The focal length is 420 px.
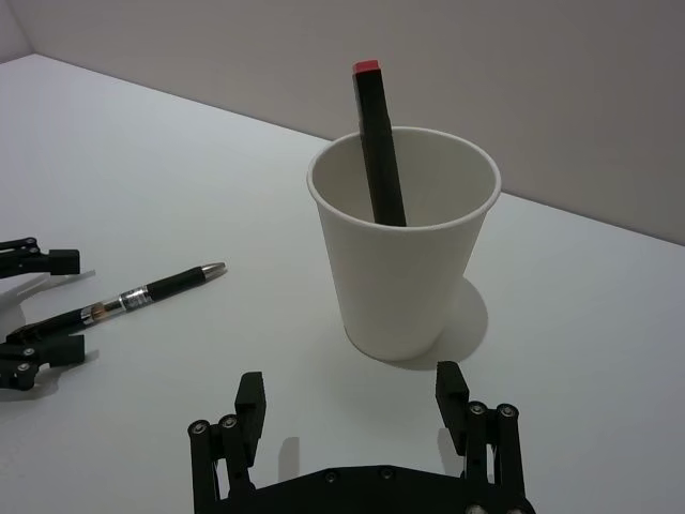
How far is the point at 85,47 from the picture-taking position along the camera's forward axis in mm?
602

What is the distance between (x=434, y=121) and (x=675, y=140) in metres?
0.181

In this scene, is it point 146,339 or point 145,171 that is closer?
point 146,339

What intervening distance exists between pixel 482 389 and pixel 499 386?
0.040 feet

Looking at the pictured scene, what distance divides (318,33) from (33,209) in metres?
0.315

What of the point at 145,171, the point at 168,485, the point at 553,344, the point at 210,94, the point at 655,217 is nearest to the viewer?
the point at 168,485

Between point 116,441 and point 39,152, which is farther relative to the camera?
point 39,152

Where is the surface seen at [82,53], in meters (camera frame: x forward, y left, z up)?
(0.611, 0.376, 0.300)

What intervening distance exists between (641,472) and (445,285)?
0.471 feet

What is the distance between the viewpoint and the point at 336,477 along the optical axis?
4.28 inches

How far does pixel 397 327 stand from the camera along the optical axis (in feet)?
0.743

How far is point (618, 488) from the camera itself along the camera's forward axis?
0.209m

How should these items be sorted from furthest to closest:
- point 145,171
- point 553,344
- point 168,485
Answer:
point 145,171 > point 553,344 > point 168,485

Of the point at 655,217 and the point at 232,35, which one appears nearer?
the point at 655,217

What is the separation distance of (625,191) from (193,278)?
34.1cm

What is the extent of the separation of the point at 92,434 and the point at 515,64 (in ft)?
1.236

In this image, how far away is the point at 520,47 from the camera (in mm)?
308

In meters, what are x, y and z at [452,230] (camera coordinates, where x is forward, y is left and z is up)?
(0.166, -0.044, 0.011)

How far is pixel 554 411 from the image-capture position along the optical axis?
243 mm

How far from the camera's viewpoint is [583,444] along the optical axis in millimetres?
229

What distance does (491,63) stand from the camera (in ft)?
1.070

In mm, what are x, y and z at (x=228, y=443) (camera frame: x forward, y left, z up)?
(134, 35, -59)

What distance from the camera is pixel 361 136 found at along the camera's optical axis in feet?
0.706
